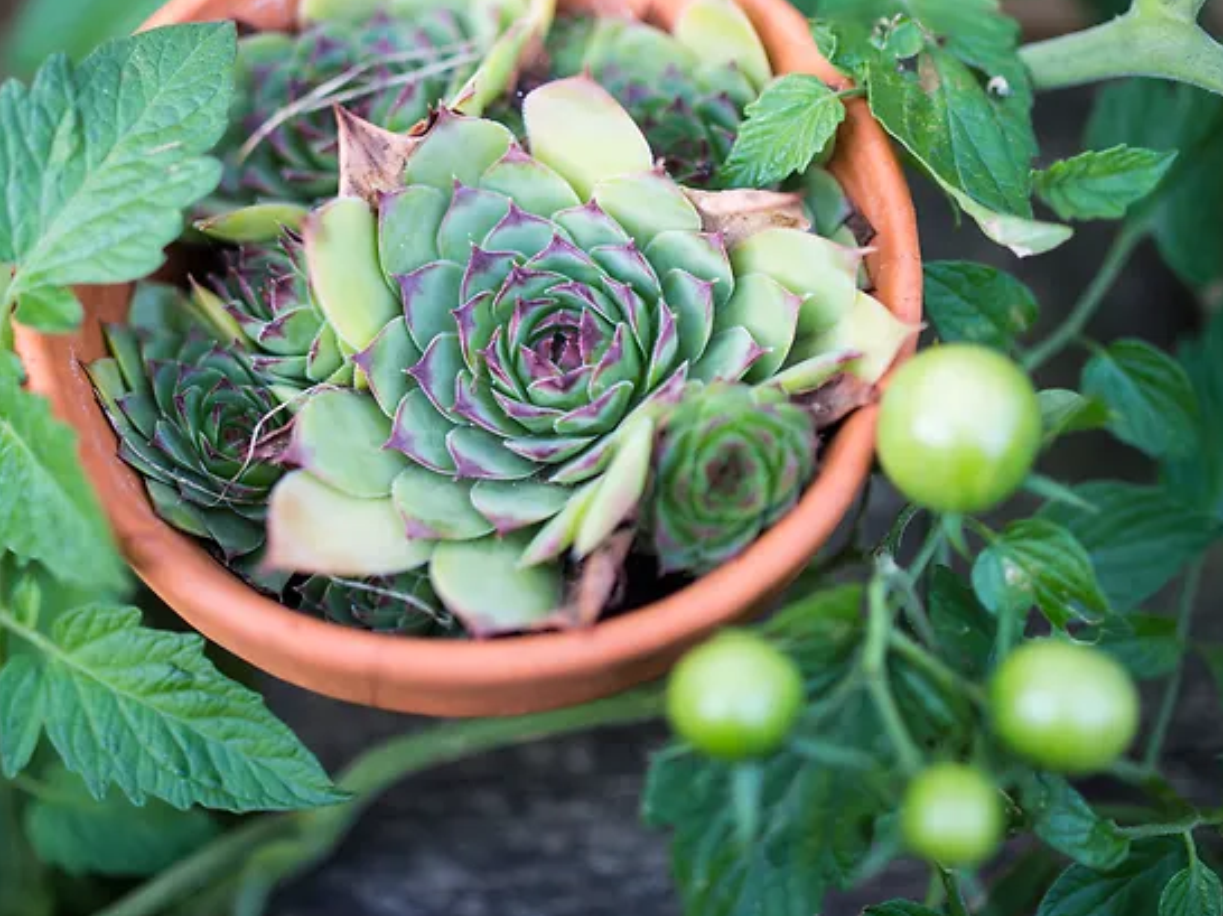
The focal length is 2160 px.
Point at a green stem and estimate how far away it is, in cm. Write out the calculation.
Position in the image: (1177, 670)
Edge pixels: (1152, 769), (1199, 558)
Apparent size = √((1199 − 1152)² + (769 − 558)²) = 216 px
Actual size ≈ 5.6 cm
Distance = focal length × actual size / apparent size = 2160 × 5.6 / 216 = 56.0 cm
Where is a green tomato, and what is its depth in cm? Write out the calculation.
Position in the image: (959, 428)
Edge pixels: (930, 507), (988, 348)
Apparent size = √((988 − 930)² + (507 − 348)²) = 169 px
Actual size ≈ 3.4 cm
Distance = focal length × actual size / apparent size = 2160 × 3.4 / 169 = 43.5 cm
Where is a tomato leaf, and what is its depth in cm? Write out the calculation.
Position in the image: (148, 717)
Edge pixels: (10, 659), (337, 793)
Apparent size = √((337 − 10)² + (793 − 659)²) = 353 px
Actual size ≈ 7.8 cm
Distance = focal length × actual size / apparent size = 2160 × 7.8 / 353 = 47.7 cm
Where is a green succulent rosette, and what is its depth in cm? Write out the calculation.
Position in the image: (536, 343)
Edge pixels: (272, 500), (796, 195)
Apparent size = √((796 − 272)² + (500 − 195)²) = 606 px
Actual size ≈ 13.1 cm
Distance = focal length × actual size / apparent size = 2160 × 13.1 / 606 = 46.7 cm
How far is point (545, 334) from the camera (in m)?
0.465
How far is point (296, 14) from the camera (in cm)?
53.5
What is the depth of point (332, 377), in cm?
47.8
